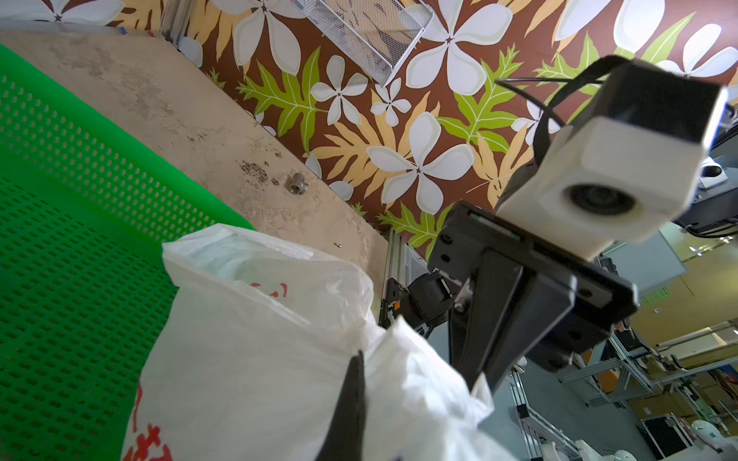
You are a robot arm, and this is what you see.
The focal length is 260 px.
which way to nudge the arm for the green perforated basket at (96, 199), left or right left
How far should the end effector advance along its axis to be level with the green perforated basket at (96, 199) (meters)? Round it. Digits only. 0.21
